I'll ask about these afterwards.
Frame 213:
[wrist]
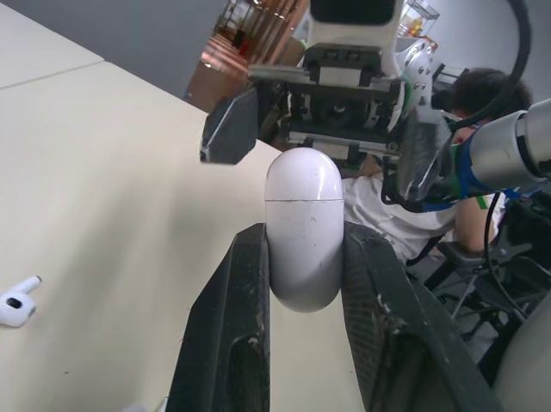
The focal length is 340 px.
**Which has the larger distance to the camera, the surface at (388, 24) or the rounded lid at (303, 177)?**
the surface at (388, 24)

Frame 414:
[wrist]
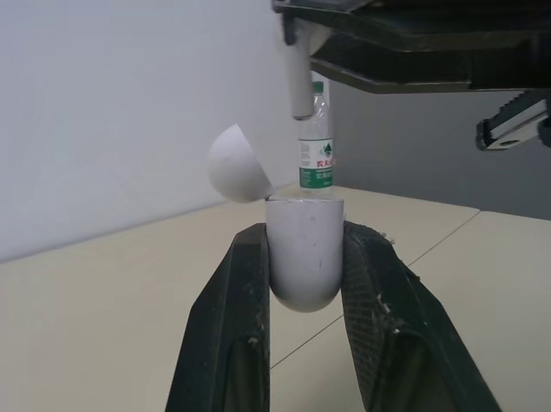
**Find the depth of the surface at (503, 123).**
118 mm

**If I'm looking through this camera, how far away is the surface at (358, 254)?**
77 mm

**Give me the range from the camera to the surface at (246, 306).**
63 mm

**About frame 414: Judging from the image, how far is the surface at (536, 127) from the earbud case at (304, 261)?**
87 mm

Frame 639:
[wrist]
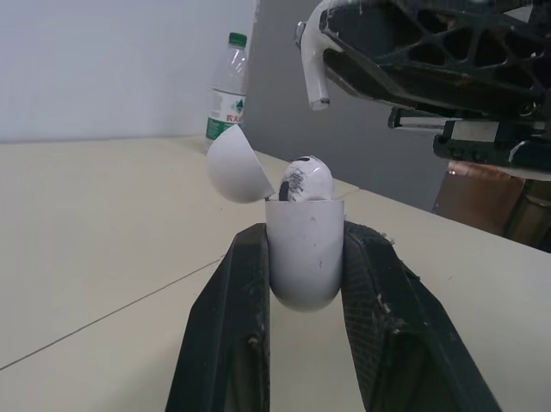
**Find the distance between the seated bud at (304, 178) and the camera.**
82 mm

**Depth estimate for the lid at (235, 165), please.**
90 mm

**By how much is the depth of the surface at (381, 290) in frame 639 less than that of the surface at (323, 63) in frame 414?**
33 mm

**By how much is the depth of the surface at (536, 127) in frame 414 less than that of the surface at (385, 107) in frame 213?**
56 mm

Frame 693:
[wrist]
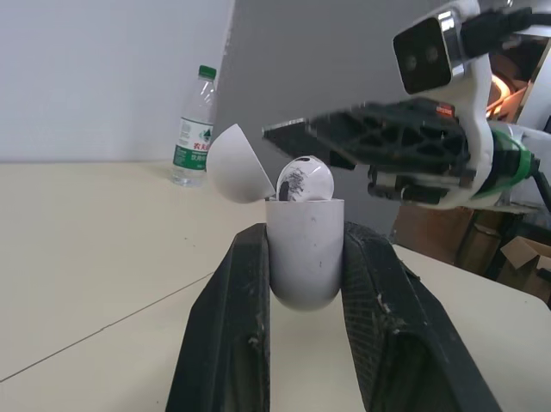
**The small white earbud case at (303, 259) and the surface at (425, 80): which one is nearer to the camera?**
the small white earbud case at (303, 259)

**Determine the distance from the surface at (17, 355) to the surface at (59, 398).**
45 mm

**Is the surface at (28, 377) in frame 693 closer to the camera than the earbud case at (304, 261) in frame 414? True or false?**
false

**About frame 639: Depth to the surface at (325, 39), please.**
75 mm

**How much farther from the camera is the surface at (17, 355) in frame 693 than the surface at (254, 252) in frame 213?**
129 mm

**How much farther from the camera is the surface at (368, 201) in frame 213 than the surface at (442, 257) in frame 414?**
606 mm

